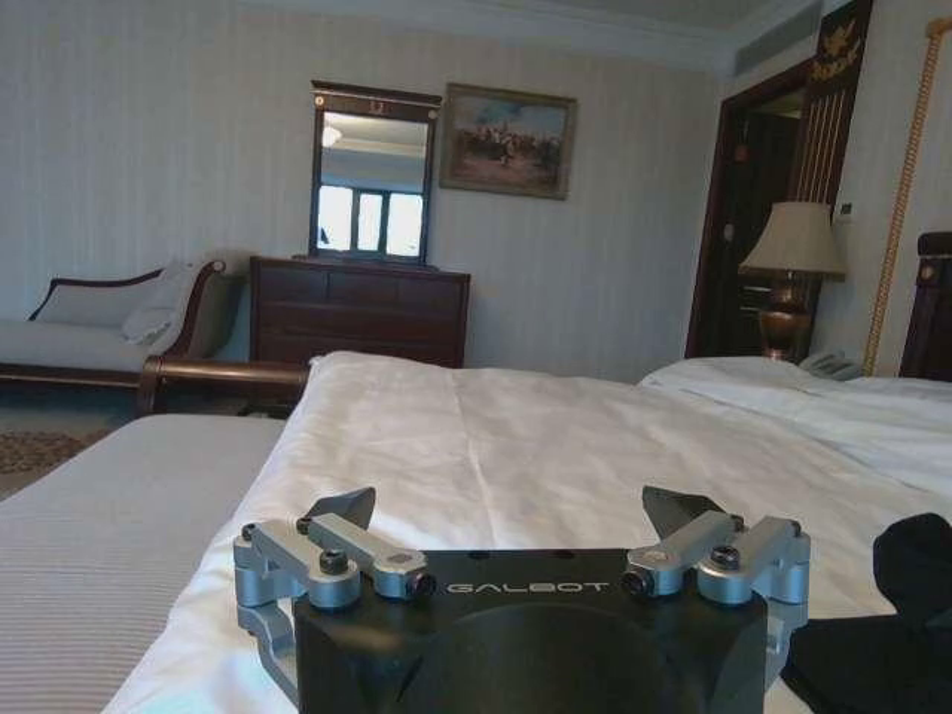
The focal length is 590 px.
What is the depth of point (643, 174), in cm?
372.2
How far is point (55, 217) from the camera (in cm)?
328.0
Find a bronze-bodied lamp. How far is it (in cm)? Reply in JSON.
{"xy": [795, 252], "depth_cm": 245.0}
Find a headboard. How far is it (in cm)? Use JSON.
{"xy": [927, 357], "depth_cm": 211.2}
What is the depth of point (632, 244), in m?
3.784
